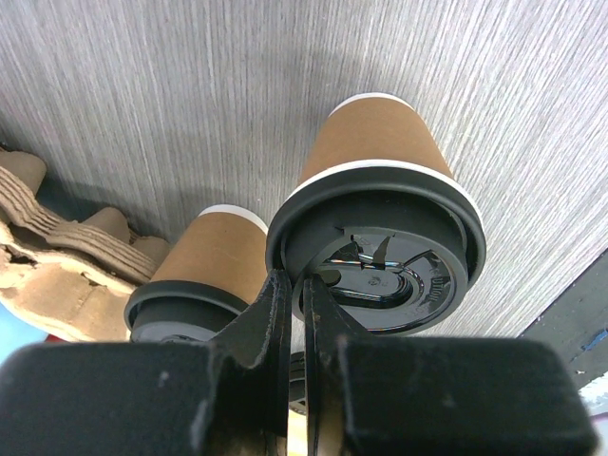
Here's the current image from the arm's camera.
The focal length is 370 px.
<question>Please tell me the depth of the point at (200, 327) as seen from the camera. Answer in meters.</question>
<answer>It's about 0.199 m away.</answer>
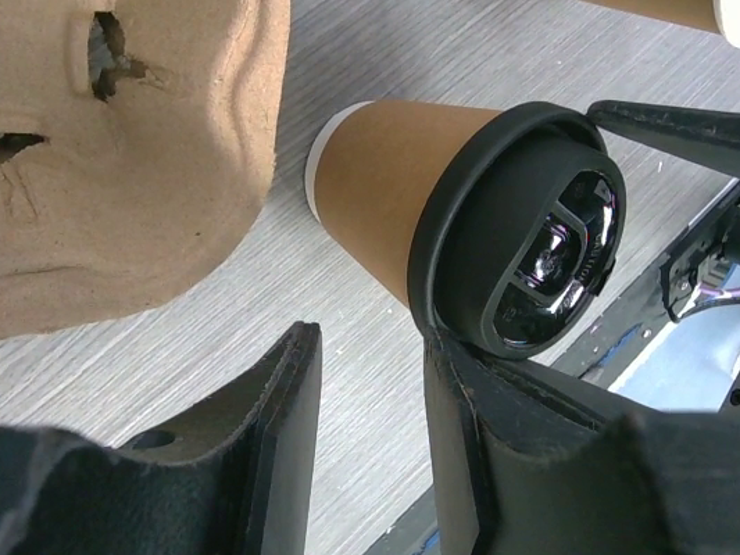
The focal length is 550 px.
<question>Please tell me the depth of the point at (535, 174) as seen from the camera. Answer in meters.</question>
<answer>It's about 0.148 m away.</answer>
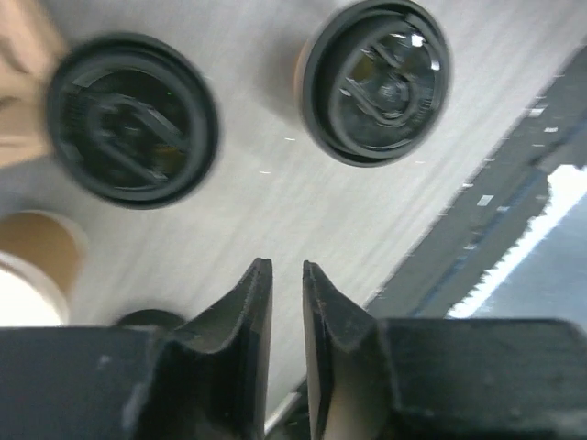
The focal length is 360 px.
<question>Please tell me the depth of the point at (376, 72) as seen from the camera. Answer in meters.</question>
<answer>It's about 0.184 m away.</answer>
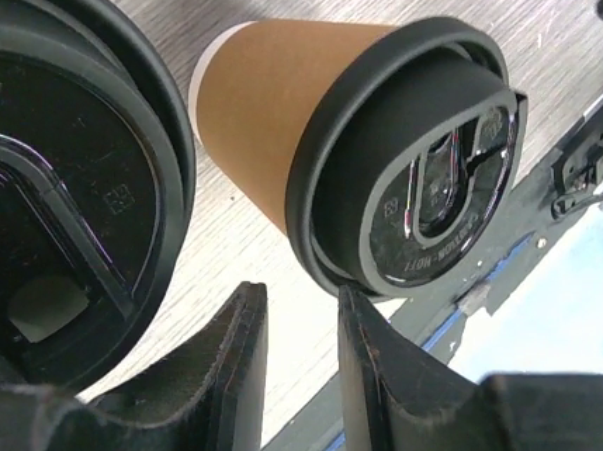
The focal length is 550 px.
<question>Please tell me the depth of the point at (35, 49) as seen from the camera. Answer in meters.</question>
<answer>It's about 0.082 m away.</answer>
